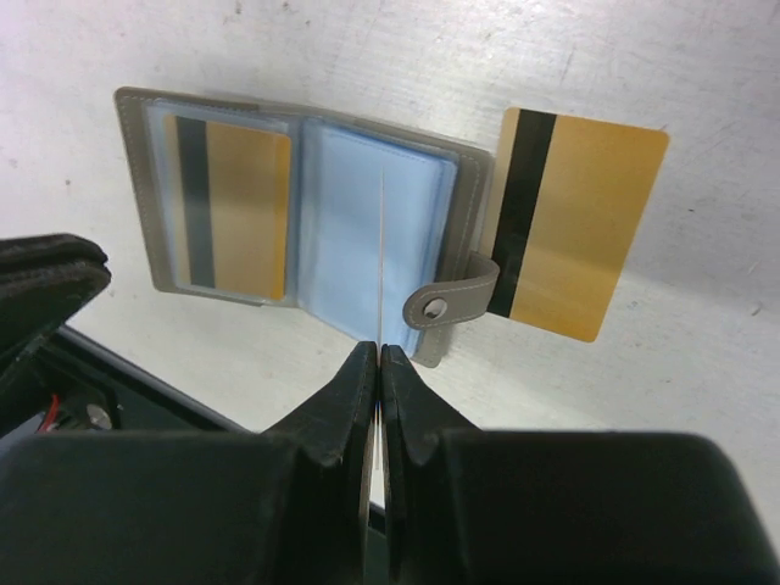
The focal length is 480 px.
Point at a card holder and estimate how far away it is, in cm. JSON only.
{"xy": [258, 194], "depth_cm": 21.0}
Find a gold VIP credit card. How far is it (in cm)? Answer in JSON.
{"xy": [575, 177], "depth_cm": 16.8}
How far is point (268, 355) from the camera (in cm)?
29.4
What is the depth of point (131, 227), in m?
0.294
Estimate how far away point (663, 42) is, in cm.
14.0
